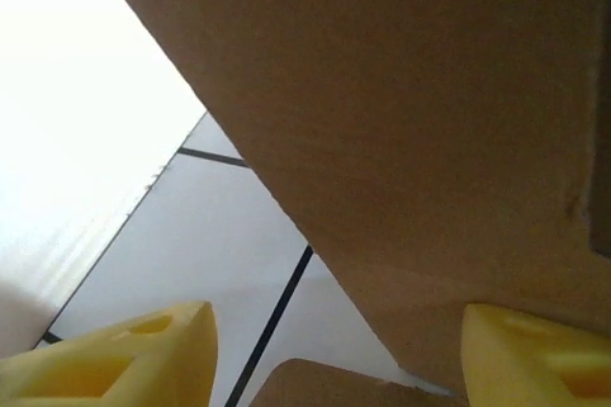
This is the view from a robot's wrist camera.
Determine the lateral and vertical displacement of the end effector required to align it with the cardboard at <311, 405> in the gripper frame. Left 8mm / down 65mm
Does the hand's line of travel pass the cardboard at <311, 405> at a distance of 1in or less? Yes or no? No
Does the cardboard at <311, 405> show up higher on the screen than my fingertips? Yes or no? No
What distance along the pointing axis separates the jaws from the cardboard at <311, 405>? 32mm
